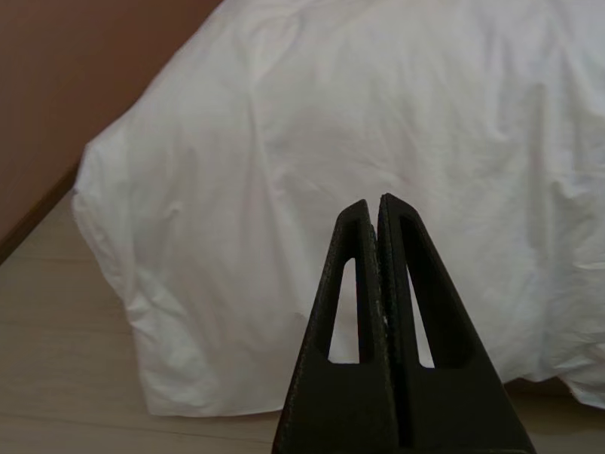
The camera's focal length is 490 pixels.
Prompt: does the camera sit more than 0.9 metres from the spot at [474, 126]
(Y/N)
Response: N.

Prompt: How much distance separates the camera from the spot at [252, 33]?
Response: 0.566 metres.

Prompt: How far from the camera would you say the spot at [96, 356] is?
Response: 0.975 metres.

Prompt: Which is further off, the spot at [163, 312] or the spot at [500, 191]?
Response: The spot at [163, 312].

Prompt: Hey, which is nearer the camera, the spot at [529, 170] or the spot at [227, 409]?
Response: The spot at [529, 170].

Prompt: Estimate how far the spot at [163, 312] lies from the spot at [500, 191] in the physical scene.
Response: 0.469 metres.

